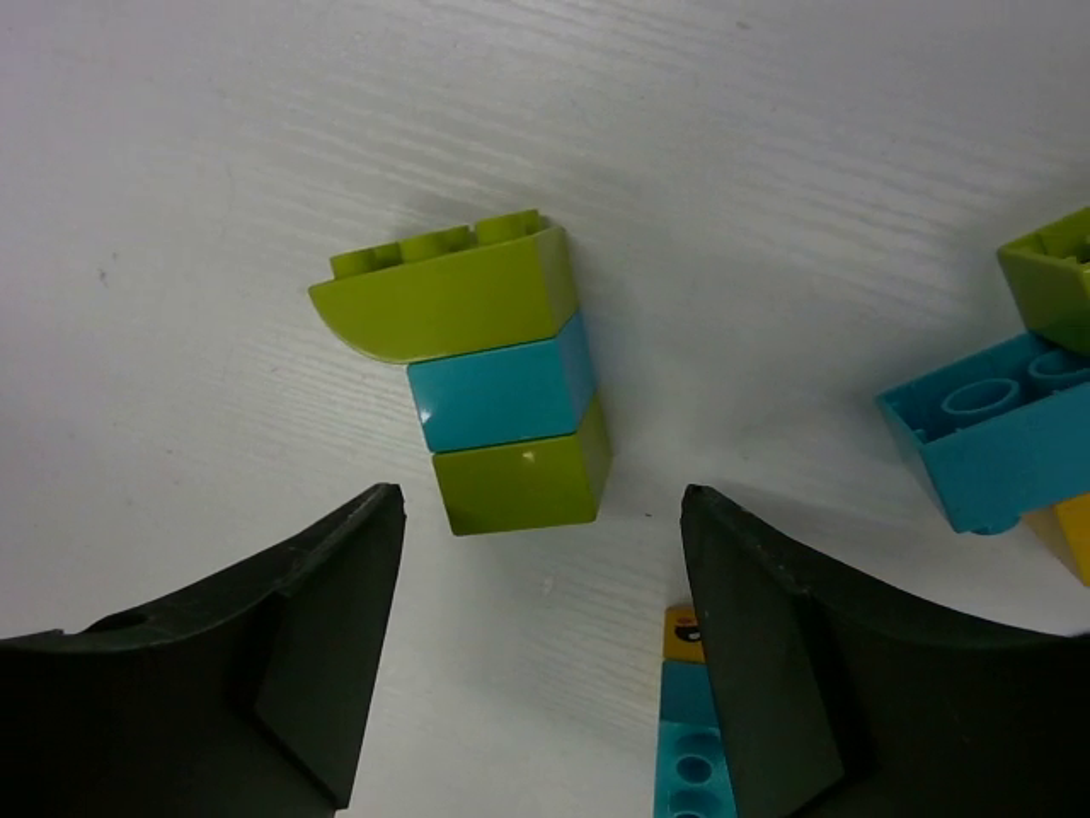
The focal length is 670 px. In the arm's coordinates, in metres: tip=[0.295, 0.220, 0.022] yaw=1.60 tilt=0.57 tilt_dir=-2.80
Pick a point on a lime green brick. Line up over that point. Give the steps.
Lime green brick: pixel (455, 290)
Where the gripper would land: (539, 500)
Error right in the image ≈ -0.013 m
Error up in the image ≈ 0.048 m
Image right, in the arm's axes = (cos(yaw), sin(yaw)) = (cos(1.60), sin(1.60)) = (-0.029, 1.000)
Image up, in the arm's axes = (-sin(yaw), cos(yaw)) = (-1.000, -0.029)
Move = error right · image right + error up · image up = -0.013 · (-0.029, 1.000) + 0.048 · (-1.000, -0.029) = (-0.048, -0.014) m
Target = tip + move = (0.295, 0.220) + (-0.048, -0.014) = (0.247, 0.206) m
Distance to move = √((-0.048)² + (-0.014)²) = 0.050 m
Lined up before moving (within 0.02 m)? 0.050 ≥ 0.02, so no
